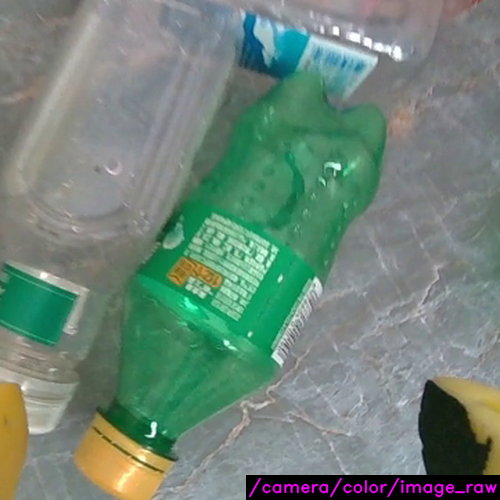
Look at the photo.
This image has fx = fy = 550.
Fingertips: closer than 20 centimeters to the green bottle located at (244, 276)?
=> yes
